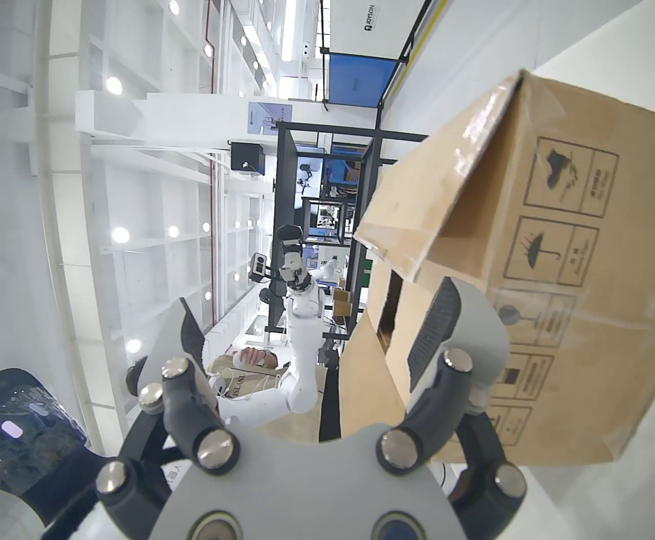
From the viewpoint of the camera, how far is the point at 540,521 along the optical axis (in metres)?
0.230

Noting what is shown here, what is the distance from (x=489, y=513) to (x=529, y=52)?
5.700 ft

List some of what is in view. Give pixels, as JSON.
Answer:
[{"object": "box", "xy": [537, 254]}]

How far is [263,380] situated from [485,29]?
2314 millimetres

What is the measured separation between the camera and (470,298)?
0.265ft

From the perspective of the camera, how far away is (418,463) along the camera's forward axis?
0.186 ft

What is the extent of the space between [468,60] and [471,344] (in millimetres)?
2293

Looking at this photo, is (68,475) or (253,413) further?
(253,413)

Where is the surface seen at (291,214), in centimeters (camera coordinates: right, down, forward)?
(-12.6, -27.5, 115.7)

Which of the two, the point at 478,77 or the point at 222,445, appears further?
the point at 478,77

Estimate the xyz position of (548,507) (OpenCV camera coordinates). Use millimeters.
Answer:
(237, 236, 225)

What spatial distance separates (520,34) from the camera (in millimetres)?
1051

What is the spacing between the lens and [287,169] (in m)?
0.971

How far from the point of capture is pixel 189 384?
0.073m

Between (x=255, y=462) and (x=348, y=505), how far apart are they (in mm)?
24

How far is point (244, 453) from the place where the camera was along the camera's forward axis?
0.062 m

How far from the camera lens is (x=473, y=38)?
1470mm

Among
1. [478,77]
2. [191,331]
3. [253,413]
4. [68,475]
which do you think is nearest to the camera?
[191,331]
